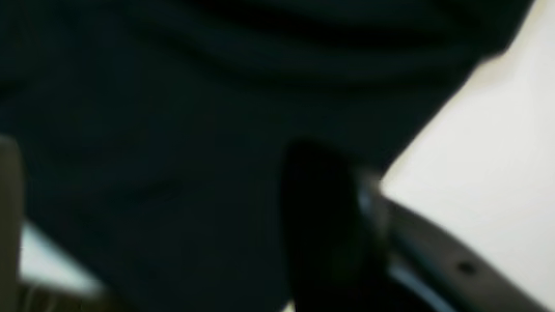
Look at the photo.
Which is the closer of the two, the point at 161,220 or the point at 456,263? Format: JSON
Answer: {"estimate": "point at 456,263"}
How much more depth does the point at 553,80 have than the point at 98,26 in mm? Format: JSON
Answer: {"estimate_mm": 70}
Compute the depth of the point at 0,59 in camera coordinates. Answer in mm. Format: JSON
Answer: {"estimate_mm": 187}
